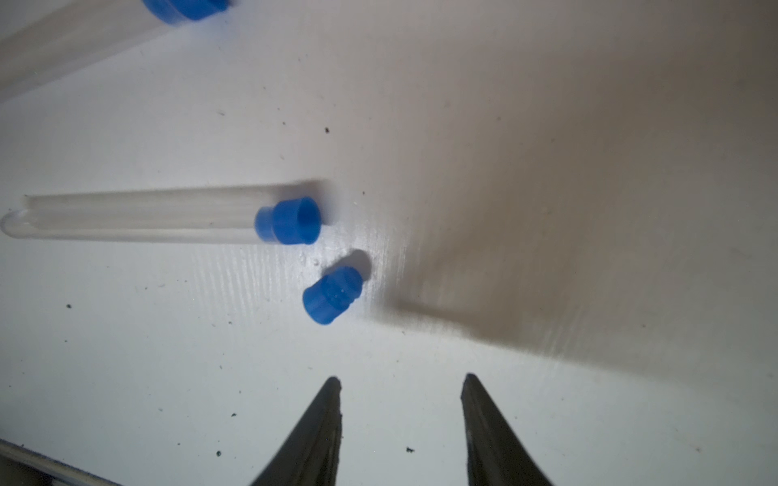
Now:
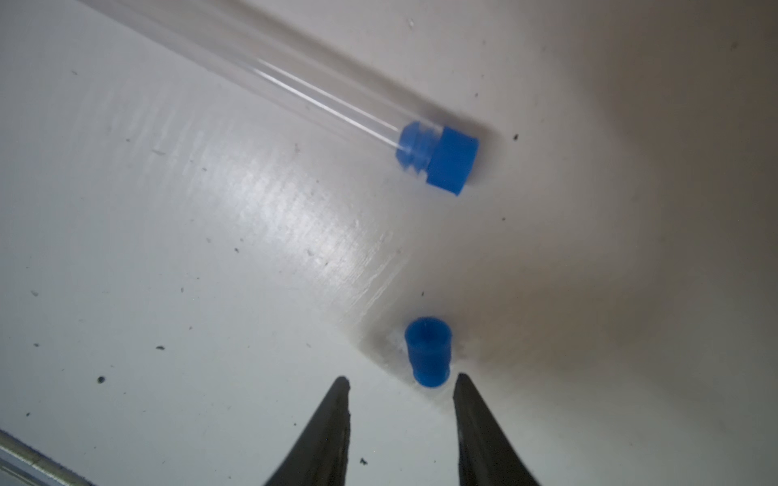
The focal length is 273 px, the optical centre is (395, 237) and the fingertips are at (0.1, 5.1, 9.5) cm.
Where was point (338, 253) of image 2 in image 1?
[282, 291]
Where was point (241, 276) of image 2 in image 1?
[243, 338]
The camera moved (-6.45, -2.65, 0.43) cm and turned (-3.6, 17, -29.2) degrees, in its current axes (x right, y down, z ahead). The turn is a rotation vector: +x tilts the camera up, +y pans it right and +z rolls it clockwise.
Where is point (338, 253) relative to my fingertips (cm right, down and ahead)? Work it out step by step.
Same point in image 1: (282, 291)
Lens distortion: small
Without the rotation = (282, 291) rotated by (3.6, -17, 29.2) degrees = (163, 186)
Disparity in x = 163 - 338 = -175 px
Pixels from centre = 163 - 395 = -232 px
Depth = (focal length * move right - pixels from centre * move ahead) / disparity = (273 * (-6.45) - (-232) * 0.43) / (-175) = (-1760.85 - (-99.76)) / (-175) = -1661.09 / (-175) = 9.5 cm
Right of the camera = (x - centre x) * depth / focal length = (338 - 395) * 9.5 / 273 = -2.0 cm
Down from the camera = (y - centre y) * depth / focal length = (253 - 237) * 9.5 / 273 = 0.6 cm
Offset = (right, down, depth) - fingertips = (-2.0, 0.6, 9.5) - (0.1, 5.1, 9.5) = (-2.1, -4.5, 0.0) cm
Would closing now pinch that exact spot? no
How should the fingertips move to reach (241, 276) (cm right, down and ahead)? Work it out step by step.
Same point in image 1: (243, 338)
Lens distortion: small
Without the rotation = (243, 338) rotated by (3.6, -17, 29.2) degrees = (80, 212)
Disparity in x = 80 - 241 = -161 px
Pixels from centre = 80 - 395 = -315 px
Depth = (focal length * move right - pixels from centre * move ahead) / disparity = (273 * (-6.45) - (-315) * 0.43) / (-161) = (-1760.85 - (-135.45)) / (-161) = -1625.4 / (-161) = 10.1 cm
Right of the camera = (x - centre x) * depth / focal length = (241 - 395) * 10.1 / 273 = -5.7 cm
Down from the camera = (y - centre y) * depth / focal length = (276 - 237) * 10.1 / 273 = 1.4 cm
Offset = (right, down, depth) - fingertips = (-5.7, 1.4, 10.1) - (0.1, 5.1, 9.5) = (-5.8, -3.7, 0.6) cm
Would closing now pinch that exact spot? no
